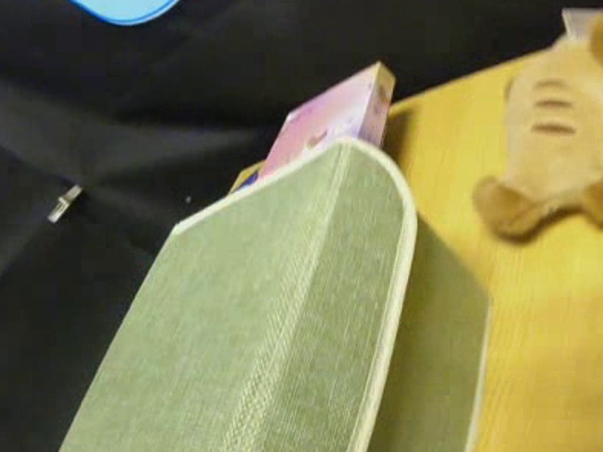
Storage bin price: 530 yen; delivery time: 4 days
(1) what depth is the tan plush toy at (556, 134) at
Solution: 0.343 m
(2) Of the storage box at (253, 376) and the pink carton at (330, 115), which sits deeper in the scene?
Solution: the pink carton
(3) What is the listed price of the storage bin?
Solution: The storage bin is listed at 530 yen.
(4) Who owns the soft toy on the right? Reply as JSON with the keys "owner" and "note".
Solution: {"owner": null, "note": "The photo can't show who owns the toy."}
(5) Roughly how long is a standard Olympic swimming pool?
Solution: A standard Olympic swimming pool is 50 metres long.
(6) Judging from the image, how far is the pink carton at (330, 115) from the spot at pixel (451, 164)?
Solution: 0.157 m
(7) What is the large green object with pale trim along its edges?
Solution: A fabric storage box
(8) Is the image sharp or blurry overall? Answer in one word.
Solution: Blurry
